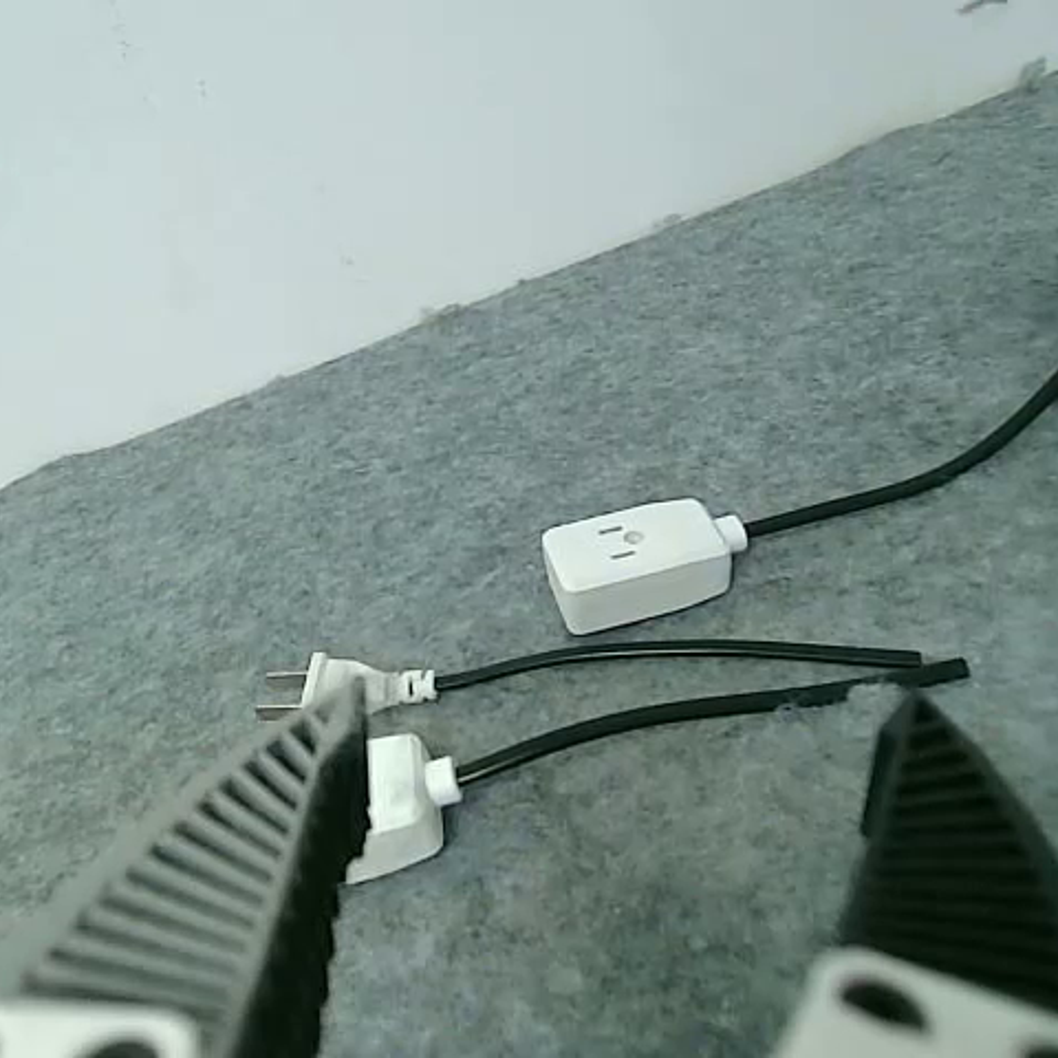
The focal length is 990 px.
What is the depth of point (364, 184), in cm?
43.1
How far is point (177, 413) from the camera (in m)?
0.466
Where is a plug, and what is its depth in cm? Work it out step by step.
Location: (638, 563)
Endpoints: (552, 585), (745, 537)
Size in the image = √((745 - 552)² + (585 - 537)²) = 199 px
Real size ≈ 5.7 cm
Distance = focal length × real size / size in the image = 990 × 5.7 / 199 = 28.4 cm
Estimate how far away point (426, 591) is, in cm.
32.3
